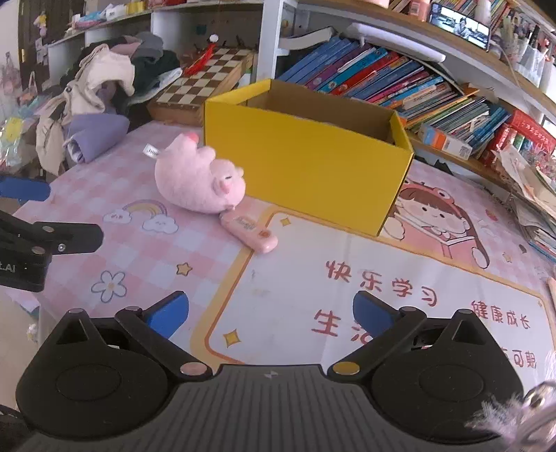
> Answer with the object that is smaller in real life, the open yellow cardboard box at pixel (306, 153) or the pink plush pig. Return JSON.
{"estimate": "pink plush pig"}
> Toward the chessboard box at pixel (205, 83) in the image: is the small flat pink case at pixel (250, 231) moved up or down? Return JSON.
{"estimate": "up"}
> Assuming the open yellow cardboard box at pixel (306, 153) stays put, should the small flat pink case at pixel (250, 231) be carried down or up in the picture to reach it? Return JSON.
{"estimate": "up"}
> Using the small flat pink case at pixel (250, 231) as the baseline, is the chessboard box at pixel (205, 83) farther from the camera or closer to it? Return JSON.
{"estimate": "farther"}
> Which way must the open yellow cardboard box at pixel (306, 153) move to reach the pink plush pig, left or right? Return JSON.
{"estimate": "left"}
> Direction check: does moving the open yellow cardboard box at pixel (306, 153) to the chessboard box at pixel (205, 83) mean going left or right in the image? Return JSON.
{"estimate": "left"}
